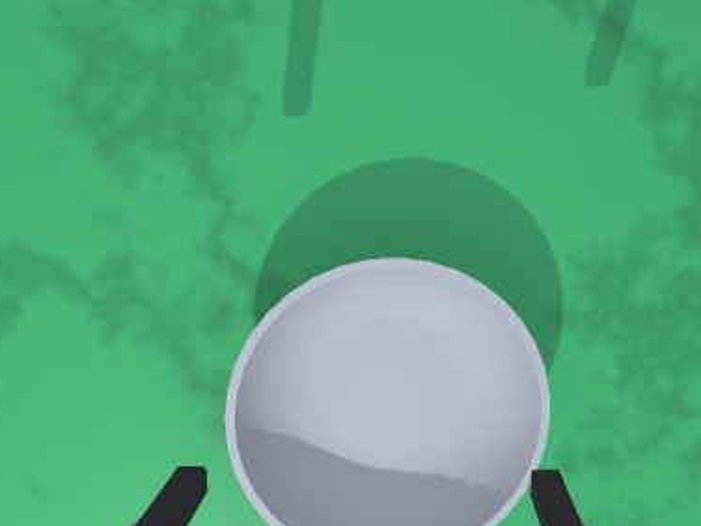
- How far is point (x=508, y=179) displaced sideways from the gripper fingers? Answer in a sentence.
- The left/right gap between the gripper fingers and point (x=508, y=179) measures 4.4 centimeters to the right.
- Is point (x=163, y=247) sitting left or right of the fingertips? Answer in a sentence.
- With respect to the fingers, point (x=163, y=247) is located on the left.
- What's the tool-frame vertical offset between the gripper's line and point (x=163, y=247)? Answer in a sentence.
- Relative to where the jaws point in the wrist view, point (x=163, y=247) is 4.5 centimeters up.
